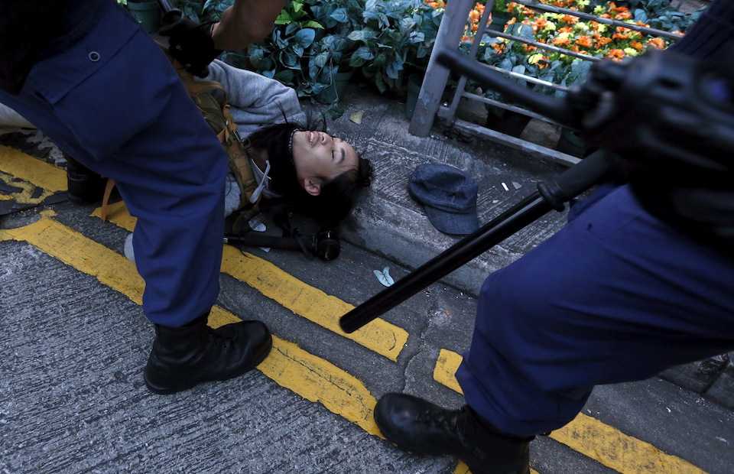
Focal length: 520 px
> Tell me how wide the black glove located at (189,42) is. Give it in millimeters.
125 millimeters
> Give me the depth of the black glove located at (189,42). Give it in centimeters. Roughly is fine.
119 centimeters
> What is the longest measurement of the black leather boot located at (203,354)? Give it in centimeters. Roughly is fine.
27 centimeters
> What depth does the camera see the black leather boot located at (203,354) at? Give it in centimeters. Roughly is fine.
110 centimeters
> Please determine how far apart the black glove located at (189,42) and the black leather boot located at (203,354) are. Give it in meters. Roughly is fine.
0.70 meters
